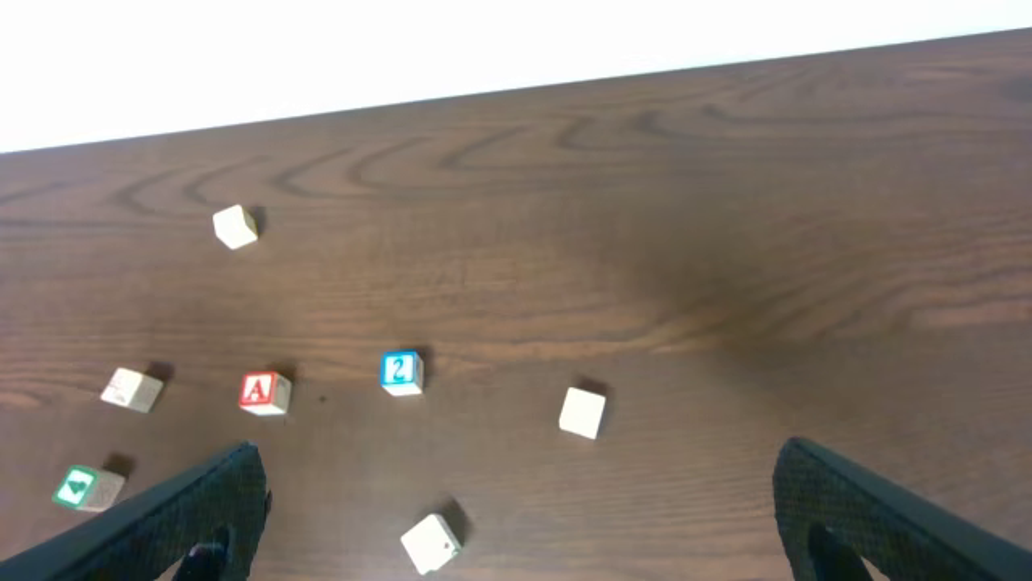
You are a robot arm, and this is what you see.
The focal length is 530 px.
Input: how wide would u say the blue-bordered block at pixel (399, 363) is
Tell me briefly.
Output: The blue-bordered block at pixel (399, 363): about 3.6 cm.
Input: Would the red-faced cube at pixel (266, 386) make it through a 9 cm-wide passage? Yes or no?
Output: yes
